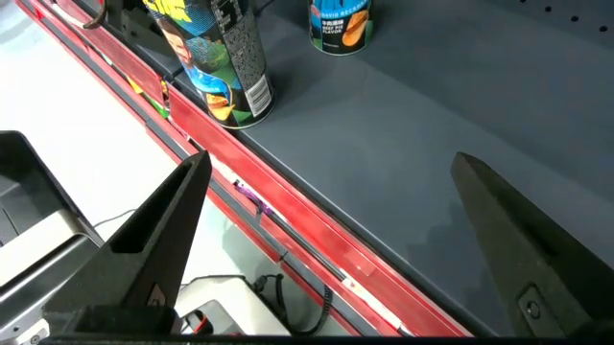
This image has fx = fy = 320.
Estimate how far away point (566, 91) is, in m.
0.282
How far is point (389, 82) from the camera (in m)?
0.305
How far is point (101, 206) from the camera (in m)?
1.347
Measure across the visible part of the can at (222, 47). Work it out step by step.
Physical size ≈ 6.1 cm
Opposite edges: (185, 70), (256, 28)
Size in pixels = √((256 − 185)² + (70 − 28)²) = 82 px
